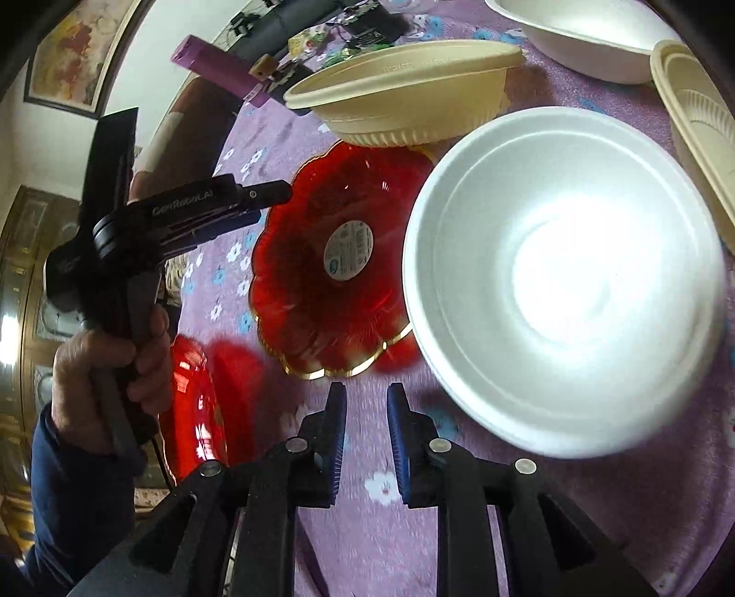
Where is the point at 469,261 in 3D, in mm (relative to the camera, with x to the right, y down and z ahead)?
(46, -24, 114)

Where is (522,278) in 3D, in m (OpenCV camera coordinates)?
(0.073, -0.017, 0.114)

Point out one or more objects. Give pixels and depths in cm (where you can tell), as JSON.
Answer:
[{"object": "white bowl", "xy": [565, 280], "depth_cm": 10.2}, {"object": "cream bowl", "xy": [404, 87]}]

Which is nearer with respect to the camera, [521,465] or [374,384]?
[521,465]

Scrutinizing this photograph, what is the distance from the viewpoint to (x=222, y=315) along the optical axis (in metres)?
0.280

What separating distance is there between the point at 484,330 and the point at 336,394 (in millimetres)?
65

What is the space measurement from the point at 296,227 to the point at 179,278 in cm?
208.7

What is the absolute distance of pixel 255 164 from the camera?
317 mm

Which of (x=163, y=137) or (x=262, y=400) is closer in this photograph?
(x=262, y=400)

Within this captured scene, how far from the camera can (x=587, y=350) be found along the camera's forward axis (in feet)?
0.299

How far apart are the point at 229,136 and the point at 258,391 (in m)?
0.512

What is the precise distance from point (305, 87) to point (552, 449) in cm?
21.6

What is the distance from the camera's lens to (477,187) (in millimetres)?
107

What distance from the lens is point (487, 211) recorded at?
4.38 inches

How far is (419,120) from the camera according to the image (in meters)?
0.104

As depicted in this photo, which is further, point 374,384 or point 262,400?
point 262,400

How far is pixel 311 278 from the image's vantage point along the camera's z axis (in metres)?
0.198

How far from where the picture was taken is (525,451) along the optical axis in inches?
4.13
